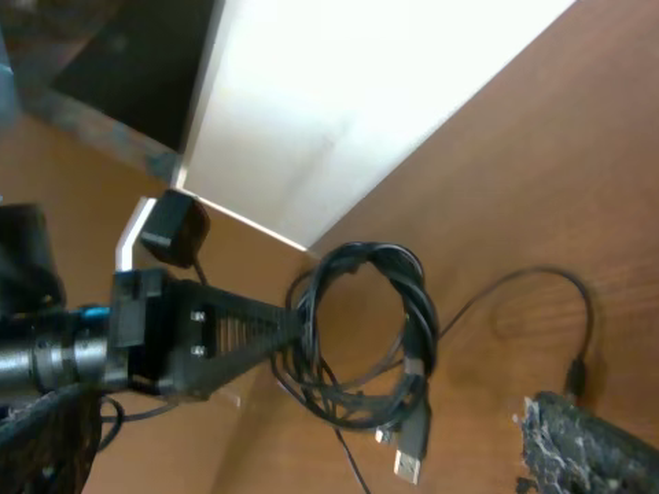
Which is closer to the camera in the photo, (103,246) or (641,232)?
(641,232)

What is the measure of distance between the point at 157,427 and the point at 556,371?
84.6cm

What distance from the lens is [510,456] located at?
286mm

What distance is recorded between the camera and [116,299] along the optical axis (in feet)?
0.783

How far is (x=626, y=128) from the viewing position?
327mm

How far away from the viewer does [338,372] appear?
58.8 cm

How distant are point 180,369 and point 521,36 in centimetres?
56.9

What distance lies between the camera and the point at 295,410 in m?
0.666

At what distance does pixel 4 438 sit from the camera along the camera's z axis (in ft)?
0.215

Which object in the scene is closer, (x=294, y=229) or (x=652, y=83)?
(x=652, y=83)

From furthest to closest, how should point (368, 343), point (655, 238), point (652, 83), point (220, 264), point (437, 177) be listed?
point (220, 264), point (437, 177), point (368, 343), point (652, 83), point (655, 238)

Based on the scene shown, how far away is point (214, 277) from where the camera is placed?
108.1cm

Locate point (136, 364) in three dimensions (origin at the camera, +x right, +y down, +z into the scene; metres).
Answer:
(-0.104, 0.063, 0.235)

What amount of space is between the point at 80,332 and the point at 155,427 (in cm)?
75.3

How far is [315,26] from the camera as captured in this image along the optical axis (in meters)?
0.641

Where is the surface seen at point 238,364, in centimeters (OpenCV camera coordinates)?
(-5.3, 6.7, 25.4)

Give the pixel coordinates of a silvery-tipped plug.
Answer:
(411, 465)

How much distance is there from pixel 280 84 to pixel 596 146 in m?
0.532
